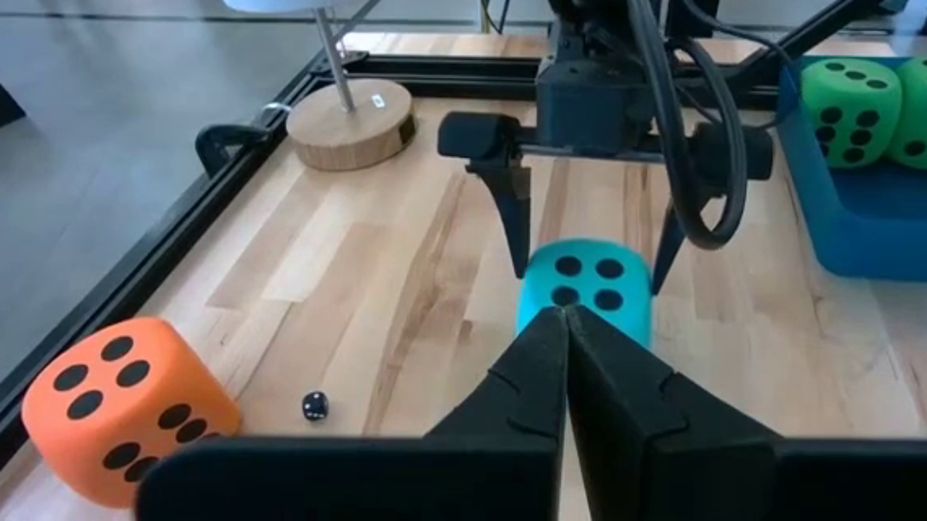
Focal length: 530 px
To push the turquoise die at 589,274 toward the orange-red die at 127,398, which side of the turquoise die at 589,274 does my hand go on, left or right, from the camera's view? right
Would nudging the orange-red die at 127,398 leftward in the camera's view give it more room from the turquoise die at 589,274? yes
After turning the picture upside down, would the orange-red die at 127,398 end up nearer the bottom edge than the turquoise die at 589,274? no
